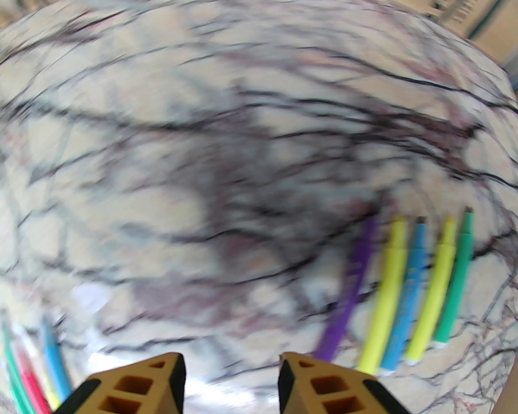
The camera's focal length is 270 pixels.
If the gripper needs to reach the purple pen near (358, 260), does it go left or right from the camera's viewpoint?
right

With the gripper at the image centre, which of its sides is less likely to bump the purple pen near (358, 260), left or right?
left

